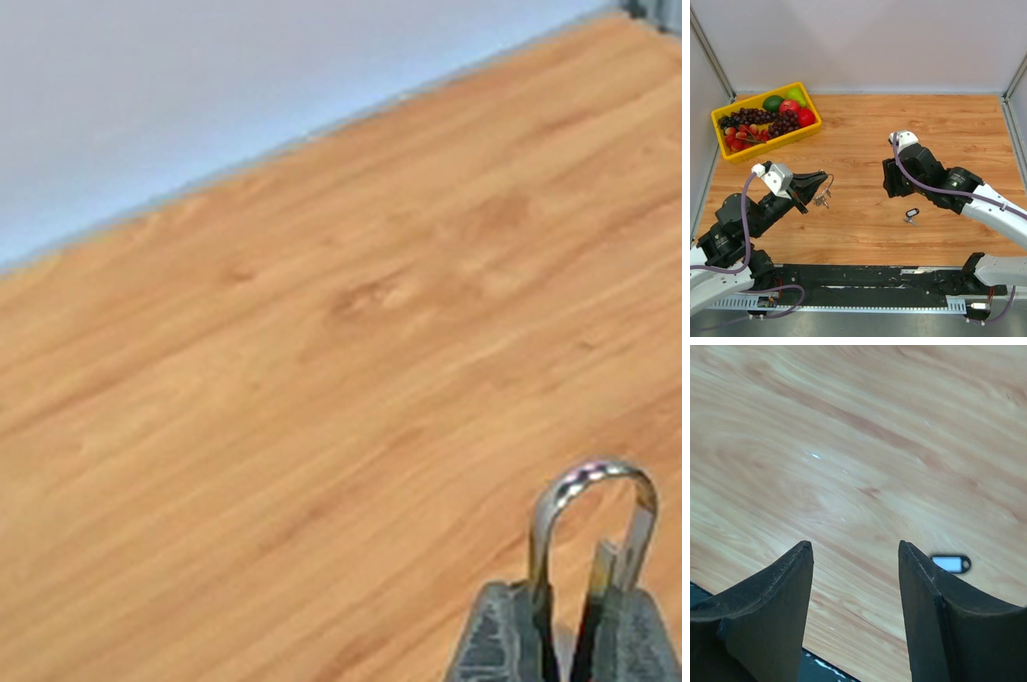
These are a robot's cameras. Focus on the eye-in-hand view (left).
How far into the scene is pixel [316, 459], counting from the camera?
644 mm.
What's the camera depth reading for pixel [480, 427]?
651 mm.
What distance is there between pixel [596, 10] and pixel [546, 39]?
78 mm.
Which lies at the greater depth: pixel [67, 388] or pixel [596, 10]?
Pixel [596, 10].
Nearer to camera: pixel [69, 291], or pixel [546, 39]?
Pixel [69, 291].
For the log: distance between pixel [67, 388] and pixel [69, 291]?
82 mm.
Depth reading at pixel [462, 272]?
752 mm.
